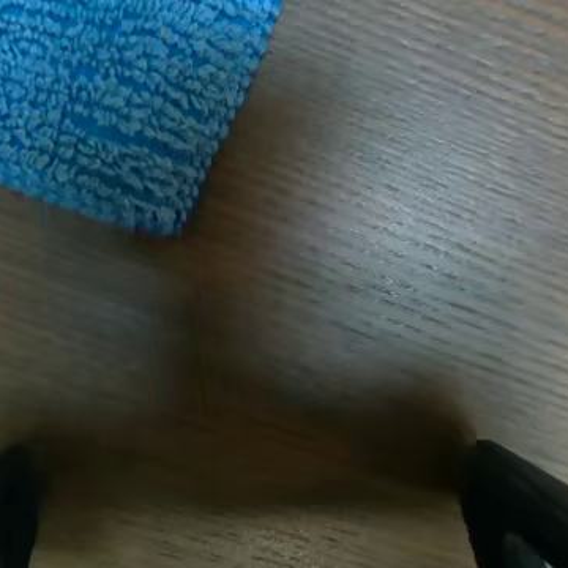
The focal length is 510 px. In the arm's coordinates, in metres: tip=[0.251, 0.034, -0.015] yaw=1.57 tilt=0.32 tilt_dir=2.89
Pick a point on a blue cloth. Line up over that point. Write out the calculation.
Blue cloth: pixel (65, 95)
Where the gripper would land: (239, 475)
Offset right in the image ~ -0.028 m
Offset up in the image ~ 0.067 m
Image right, in the arm's axes = (cos(yaw), sin(yaw)) = (cos(1.57), sin(1.57)) = (0.001, 1.000)
Image up, in the arm's axes = (-sin(yaw), cos(yaw)) = (-1.000, 0.001)
Move = offset right * image right + offset up * image up = -0.028 * (0.001, 1.000) + 0.067 * (-1.000, 0.001) = (-0.067, -0.028) m
Target = tip + move = (0.251, 0.034) + (-0.067, -0.028) = (0.184, 0.006) m
Distance to move = sqrt((-0.067)**2 + (-0.028)**2) = 0.073 m
Lined up before moving (within 0.02 m)? 0.073 >= 0.02, so no
